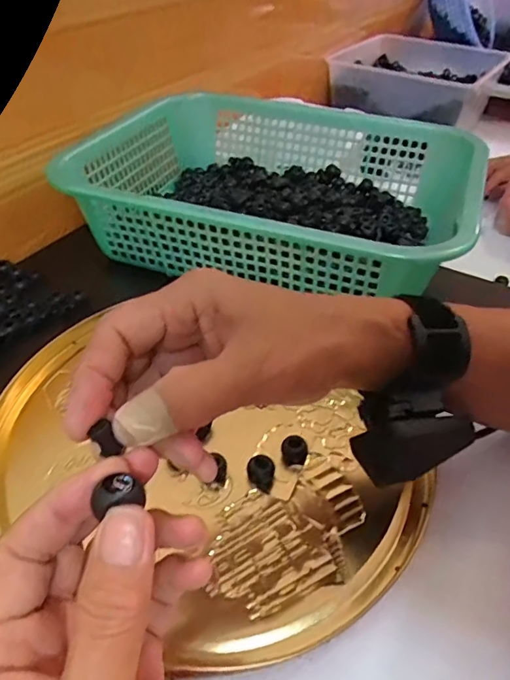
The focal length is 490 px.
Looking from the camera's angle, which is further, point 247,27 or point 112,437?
point 247,27

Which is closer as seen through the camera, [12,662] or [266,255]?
[12,662]

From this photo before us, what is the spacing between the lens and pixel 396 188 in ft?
1.990

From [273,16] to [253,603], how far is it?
110.9cm

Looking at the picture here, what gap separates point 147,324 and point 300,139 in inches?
19.86

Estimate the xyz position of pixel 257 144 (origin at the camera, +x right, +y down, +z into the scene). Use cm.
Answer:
(0.4, -25.8, 64.3)

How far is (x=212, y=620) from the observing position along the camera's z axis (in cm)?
25.2

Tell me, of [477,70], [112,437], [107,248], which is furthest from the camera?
[477,70]

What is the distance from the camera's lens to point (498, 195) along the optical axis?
85.5 centimetres

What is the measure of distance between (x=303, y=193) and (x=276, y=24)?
69.3cm

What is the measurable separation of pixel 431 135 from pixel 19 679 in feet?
1.980

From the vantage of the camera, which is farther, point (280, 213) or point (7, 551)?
point (280, 213)

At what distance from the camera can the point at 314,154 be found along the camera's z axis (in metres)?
0.633

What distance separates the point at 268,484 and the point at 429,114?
0.992 m

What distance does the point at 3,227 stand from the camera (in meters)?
0.572

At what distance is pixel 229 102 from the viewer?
2.081 feet

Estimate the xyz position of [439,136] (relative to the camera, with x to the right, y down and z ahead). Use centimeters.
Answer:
(21.2, -23.2, 55.6)

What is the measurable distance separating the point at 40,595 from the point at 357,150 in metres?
0.584

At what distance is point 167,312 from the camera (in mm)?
201

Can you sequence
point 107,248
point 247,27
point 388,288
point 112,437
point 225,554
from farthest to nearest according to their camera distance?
point 247,27
point 107,248
point 388,288
point 225,554
point 112,437

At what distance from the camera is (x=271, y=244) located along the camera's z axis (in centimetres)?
40.3

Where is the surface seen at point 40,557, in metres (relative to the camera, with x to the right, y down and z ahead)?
(-0.072, 0.073, 0.164)

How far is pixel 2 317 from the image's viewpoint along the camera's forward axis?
1.407 ft
